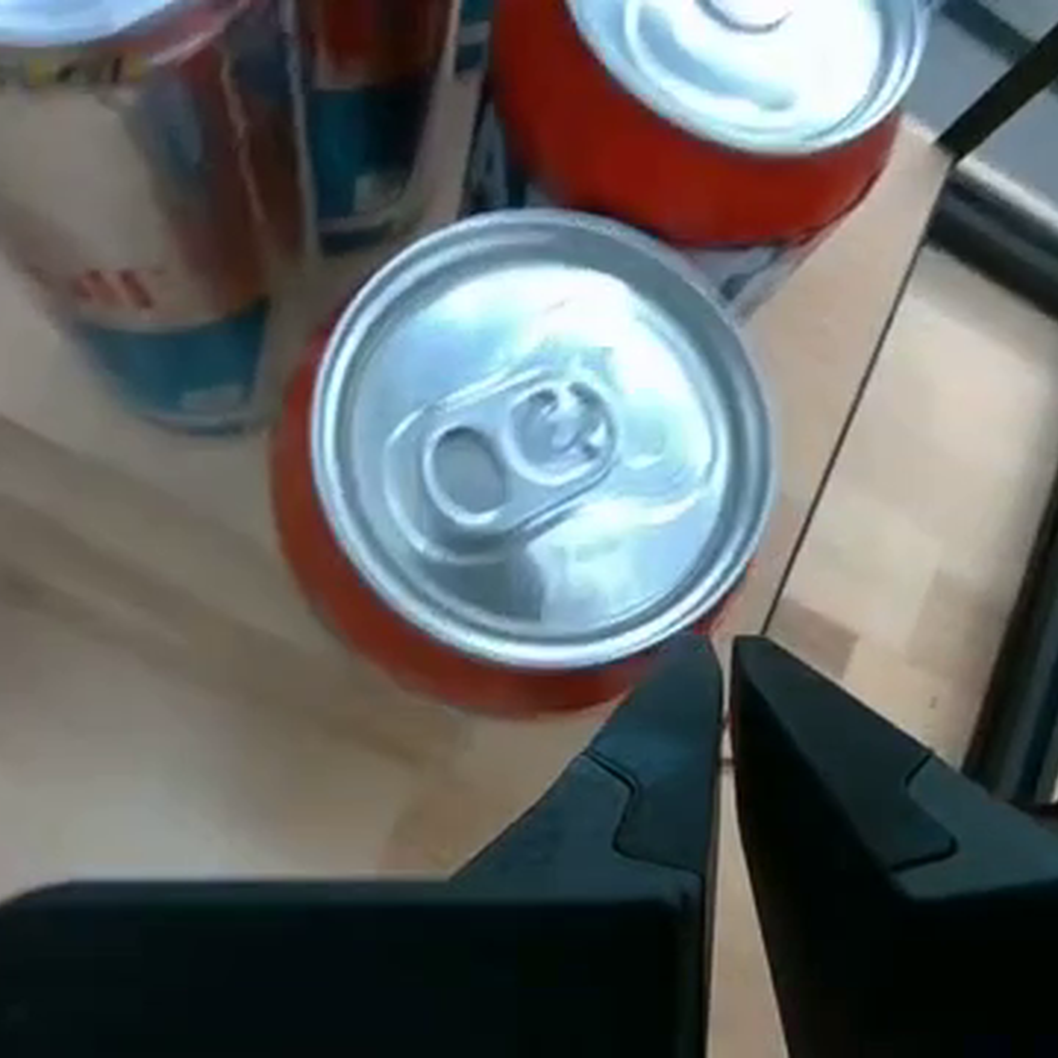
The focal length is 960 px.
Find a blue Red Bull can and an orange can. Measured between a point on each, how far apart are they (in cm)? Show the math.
Blue Red Bull can: pixel (101, 107), depth ≈ 10.1 cm
Orange can: pixel (524, 445), depth ≈ 10.9 cm
Gap in the image plane ≈ 5.7 cm
Depth gap = 10.9 − 10.1 = 0.8 cm
Total distance = √(gap in the image plane² + depth gap²) = √(5.7² + 0.8²) = 5.8 cm
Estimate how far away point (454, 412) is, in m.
0.107
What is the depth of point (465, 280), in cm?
11.2
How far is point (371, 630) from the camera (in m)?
0.107
